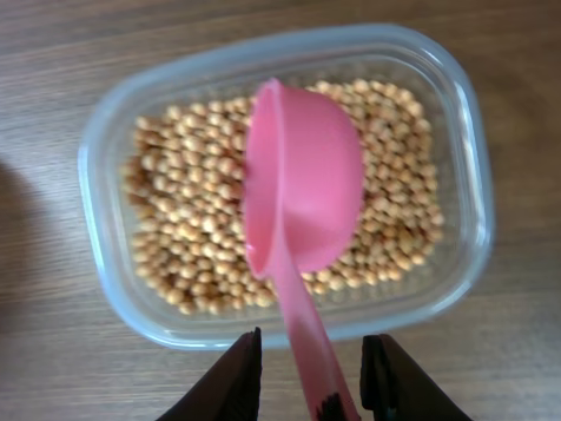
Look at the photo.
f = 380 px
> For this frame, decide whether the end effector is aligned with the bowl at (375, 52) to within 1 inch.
nope
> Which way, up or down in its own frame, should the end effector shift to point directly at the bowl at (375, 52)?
up
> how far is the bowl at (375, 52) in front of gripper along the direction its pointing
8.8 centimeters
